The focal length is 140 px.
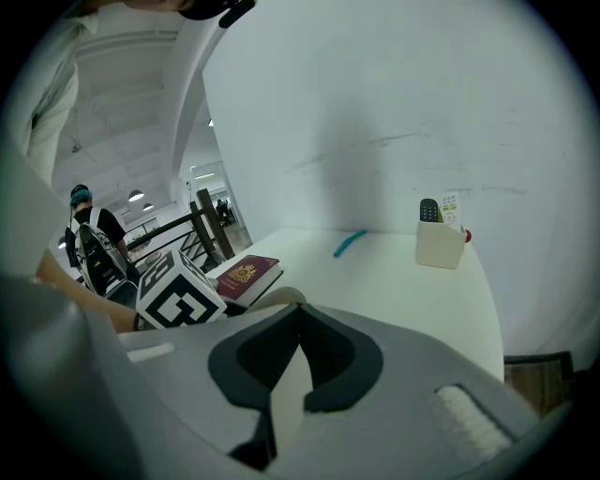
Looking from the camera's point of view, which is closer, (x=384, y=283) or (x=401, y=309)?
(x=401, y=309)

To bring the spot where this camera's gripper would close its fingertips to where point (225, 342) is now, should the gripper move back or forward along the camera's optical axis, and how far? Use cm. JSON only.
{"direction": "back", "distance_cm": 5.1}

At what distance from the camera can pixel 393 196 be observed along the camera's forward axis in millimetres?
354

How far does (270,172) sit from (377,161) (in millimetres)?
457

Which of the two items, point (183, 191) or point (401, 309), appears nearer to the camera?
point (401, 309)

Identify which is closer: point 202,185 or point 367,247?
point 367,247

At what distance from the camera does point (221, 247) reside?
2.00m

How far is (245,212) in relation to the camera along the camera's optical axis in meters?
0.93

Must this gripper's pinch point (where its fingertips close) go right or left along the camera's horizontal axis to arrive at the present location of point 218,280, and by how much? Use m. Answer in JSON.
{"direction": "left", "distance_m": 0.218}

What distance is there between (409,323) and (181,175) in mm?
4839

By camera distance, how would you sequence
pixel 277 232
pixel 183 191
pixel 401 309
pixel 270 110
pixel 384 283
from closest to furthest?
1. pixel 401 309
2. pixel 384 283
3. pixel 270 110
4. pixel 277 232
5. pixel 183 191

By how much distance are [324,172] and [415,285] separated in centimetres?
42.0

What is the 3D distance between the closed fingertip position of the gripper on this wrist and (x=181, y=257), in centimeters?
12.4

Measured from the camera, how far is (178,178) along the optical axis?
3058 millimetres

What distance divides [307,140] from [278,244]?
1.345 ft

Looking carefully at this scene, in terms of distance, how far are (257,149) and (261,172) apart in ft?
0.36

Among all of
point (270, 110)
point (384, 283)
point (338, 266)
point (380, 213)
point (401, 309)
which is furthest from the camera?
point (270, 110)

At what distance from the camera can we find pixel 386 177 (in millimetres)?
343

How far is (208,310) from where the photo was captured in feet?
0.38

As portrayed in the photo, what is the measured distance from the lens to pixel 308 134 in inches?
16.53

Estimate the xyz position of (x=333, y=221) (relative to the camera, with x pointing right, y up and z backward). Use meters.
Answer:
(0.127, 0.063, -0.528)

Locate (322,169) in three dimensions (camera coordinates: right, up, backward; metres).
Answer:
(0.076, 0.239, -0.457)

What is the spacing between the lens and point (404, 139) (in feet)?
0.87

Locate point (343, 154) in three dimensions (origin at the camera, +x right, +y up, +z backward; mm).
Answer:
(134, 258, -388)

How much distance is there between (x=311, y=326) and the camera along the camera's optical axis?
0.288ft

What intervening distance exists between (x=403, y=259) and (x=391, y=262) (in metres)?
0.03

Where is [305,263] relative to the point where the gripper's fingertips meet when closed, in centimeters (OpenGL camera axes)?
(2.2, -2.0, -29.4)
